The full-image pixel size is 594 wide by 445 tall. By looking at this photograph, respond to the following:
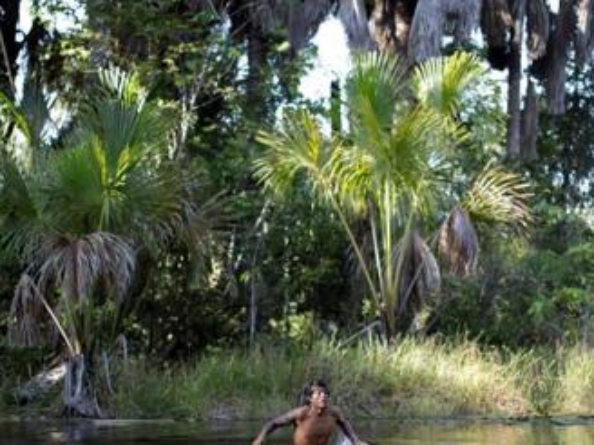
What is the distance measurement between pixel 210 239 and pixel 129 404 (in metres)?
2.63

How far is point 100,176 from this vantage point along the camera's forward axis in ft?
65.1

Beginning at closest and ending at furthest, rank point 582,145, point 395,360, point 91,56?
point 395,360
point 91,56
point 582,145

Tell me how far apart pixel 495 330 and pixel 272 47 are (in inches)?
253

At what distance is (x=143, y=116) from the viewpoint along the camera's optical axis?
20601mm

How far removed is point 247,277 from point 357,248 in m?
2.64

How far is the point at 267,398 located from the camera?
20.7 meters

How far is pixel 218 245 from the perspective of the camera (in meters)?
22.7

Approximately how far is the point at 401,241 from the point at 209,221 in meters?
2.95

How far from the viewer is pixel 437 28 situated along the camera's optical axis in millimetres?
28560

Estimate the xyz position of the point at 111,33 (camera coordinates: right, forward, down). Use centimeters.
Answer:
(-313, 2540, -319)

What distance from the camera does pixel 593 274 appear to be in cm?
2604

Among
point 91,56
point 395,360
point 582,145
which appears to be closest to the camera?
point 395,360

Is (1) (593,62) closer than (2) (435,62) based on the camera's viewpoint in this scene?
No

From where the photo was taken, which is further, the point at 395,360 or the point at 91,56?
the point at 91,56

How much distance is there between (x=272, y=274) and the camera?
83.0ft

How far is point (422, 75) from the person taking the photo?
23143 mm

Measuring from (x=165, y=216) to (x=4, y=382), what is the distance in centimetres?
374

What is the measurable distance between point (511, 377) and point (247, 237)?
555cm

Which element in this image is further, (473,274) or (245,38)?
(245,38)

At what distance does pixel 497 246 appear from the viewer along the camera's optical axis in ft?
84.0

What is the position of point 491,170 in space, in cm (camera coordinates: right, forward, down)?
(298, 2288, -79)

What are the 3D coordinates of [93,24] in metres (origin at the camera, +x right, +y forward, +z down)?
(-3.40, 25.13, -3.31)
